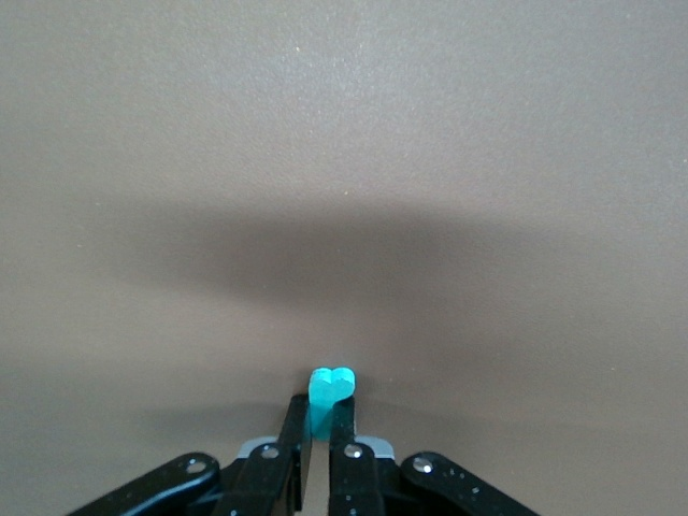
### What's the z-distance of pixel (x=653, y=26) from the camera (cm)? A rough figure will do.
13 centimeters

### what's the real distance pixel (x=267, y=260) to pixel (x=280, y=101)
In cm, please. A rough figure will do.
5 centimeters

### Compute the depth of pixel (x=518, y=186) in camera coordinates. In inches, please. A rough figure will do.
6 inches

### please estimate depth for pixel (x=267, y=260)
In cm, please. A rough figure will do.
14 centimeters

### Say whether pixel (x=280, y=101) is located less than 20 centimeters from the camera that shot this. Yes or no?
yes

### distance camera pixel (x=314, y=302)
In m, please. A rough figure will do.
0.15 meters

